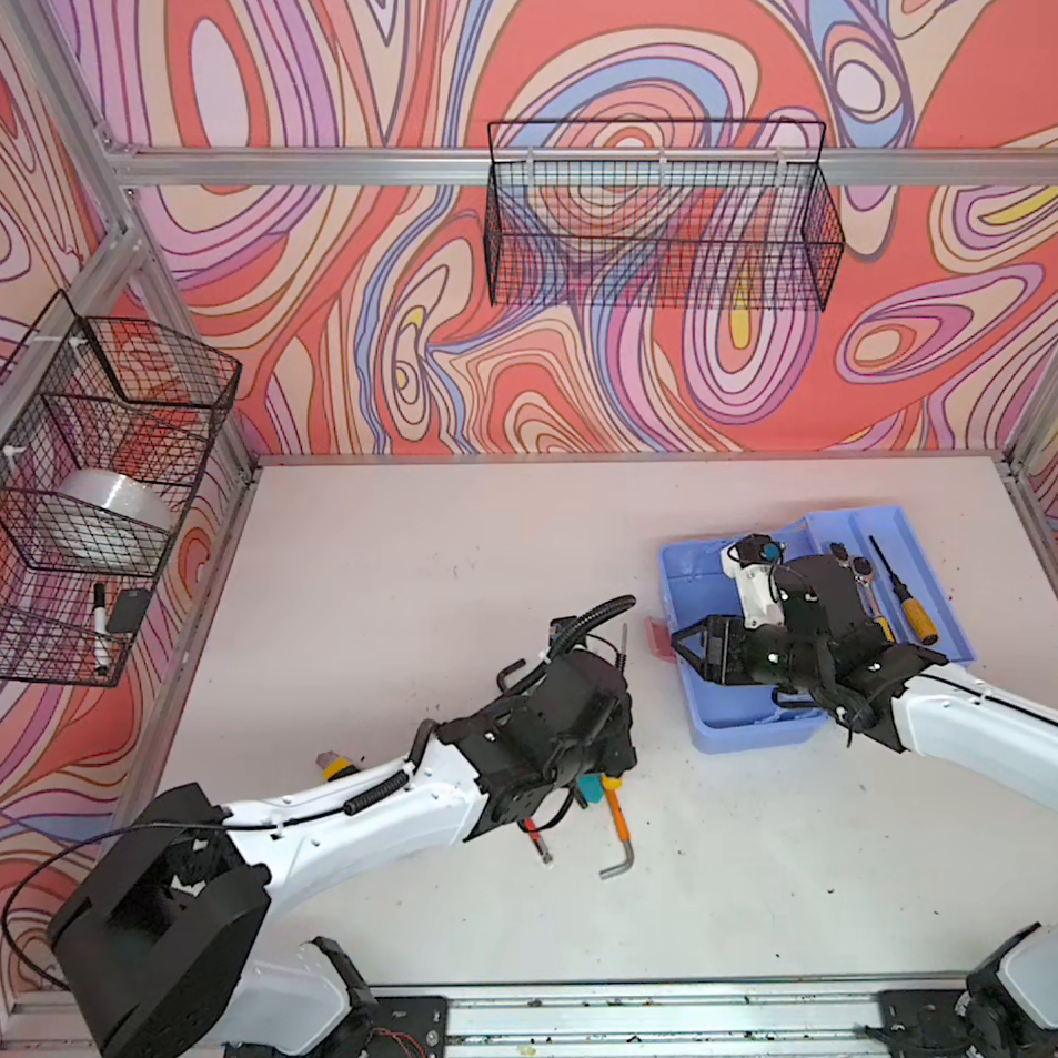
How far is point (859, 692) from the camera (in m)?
0.65
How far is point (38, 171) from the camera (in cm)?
82.5
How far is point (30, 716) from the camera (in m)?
0.81
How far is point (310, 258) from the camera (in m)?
1.02
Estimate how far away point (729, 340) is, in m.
1.13
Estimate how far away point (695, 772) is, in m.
0.93
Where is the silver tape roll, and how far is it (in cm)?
(113, 489), 75.5 cm
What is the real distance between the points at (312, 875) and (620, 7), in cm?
84.0
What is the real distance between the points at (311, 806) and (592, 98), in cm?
77.6
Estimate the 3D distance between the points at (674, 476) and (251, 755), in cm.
70.0
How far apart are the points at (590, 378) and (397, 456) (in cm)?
32.9
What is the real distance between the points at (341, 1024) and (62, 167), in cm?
88.3
